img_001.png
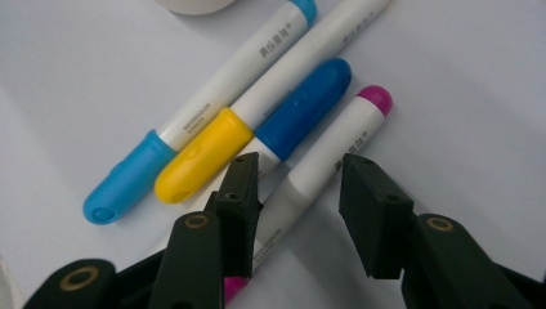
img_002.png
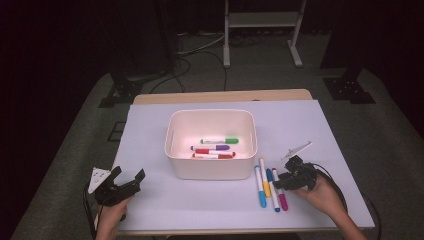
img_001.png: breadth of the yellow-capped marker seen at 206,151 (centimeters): 1.6
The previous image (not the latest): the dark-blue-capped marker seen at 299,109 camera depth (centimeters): 11.0
